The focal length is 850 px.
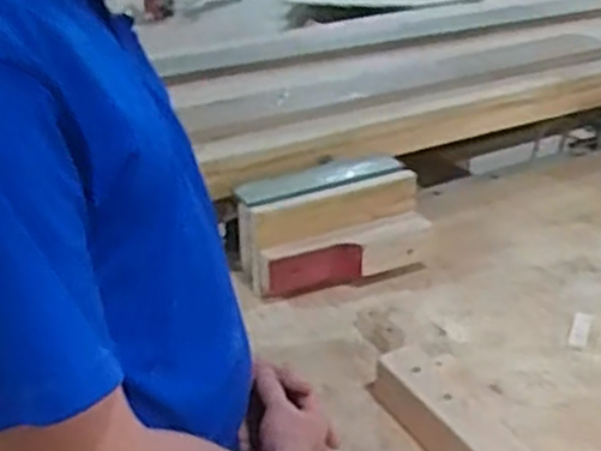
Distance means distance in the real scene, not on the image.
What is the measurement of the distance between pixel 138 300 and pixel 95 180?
0.103 meters

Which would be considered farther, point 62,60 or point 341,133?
point 341,133

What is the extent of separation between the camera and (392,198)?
1158 mm

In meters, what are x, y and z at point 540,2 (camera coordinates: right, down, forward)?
(0.623, -0.578, 2.178)

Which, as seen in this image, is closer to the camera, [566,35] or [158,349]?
[158,349]

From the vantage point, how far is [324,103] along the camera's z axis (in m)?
1.353

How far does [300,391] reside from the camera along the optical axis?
0.856 metres

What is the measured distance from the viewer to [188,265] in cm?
65.3

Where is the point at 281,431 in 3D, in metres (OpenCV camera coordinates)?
(-0.017, 0.182, 0.752)

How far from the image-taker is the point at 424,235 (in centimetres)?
118.7

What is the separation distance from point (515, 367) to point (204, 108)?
1.971 ft

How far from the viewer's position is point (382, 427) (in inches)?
35.71

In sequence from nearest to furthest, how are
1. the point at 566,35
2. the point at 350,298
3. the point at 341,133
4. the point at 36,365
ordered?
the point at 36,365 → the point at 350,298 → the point at 341,133 → the point at 566,35

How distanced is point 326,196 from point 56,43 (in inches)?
25.39

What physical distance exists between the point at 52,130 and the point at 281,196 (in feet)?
2.125

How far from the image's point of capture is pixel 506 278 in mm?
1165

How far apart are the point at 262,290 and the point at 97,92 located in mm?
622

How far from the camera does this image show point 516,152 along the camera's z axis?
1.712 m

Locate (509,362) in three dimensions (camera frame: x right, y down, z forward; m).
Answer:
(0.246, 0.162, 0.992)

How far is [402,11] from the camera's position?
2.061 meters

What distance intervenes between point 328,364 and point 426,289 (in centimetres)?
20.7

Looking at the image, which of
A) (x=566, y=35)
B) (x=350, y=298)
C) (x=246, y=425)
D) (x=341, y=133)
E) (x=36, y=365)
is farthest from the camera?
(x=566, y=35)

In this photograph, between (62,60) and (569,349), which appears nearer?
(62,60)
